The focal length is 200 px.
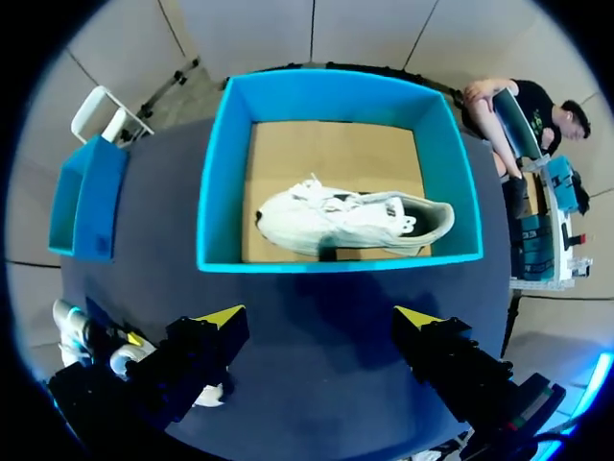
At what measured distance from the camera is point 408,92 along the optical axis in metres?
0.27

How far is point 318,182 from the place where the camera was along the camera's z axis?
26.0cm

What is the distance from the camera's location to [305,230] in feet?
0.89

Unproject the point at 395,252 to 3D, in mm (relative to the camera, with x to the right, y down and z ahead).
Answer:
(127, 26, 321)

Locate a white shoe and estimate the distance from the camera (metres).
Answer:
(355, 217), 0.252 metres

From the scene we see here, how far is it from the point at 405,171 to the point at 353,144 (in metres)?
0.12

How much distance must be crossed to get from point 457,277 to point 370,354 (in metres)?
0.24

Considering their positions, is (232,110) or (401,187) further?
(401,187)

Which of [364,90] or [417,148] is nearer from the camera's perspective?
[364,90]

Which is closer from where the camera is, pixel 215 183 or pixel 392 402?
pixel 215 183

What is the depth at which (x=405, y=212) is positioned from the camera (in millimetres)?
307

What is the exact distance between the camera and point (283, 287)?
13.25 inches

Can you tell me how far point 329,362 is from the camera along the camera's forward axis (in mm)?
324

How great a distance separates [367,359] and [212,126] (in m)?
0.59

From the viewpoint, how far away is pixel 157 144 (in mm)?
355

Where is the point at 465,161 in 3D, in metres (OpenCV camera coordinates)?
(0.225, -0.115, 0.237)

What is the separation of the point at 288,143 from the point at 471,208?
342 mm

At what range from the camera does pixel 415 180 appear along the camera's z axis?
0.37 meters
